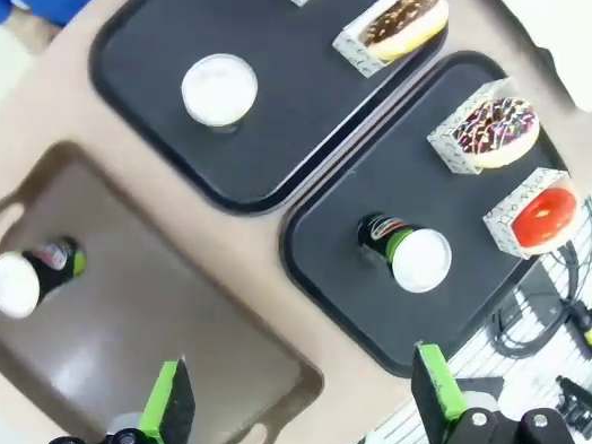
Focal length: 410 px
**Question:** Tell me how far it is between the surface at <120, 328> and the surface at <479, 244>. (Unit: metres)
**Answer:** Approximately 0.422 meters

**Question:** Compare the depth of the surface at <540, 283> and the surface at <120, 328>; which is closer to the camera?
**Answer:** The surface at <120, 328>

**Question:** Any idea how far the surface at <540, 283> is from the surface at <477, 310> in metres?
**Answer:** Approximately 0.271 meters

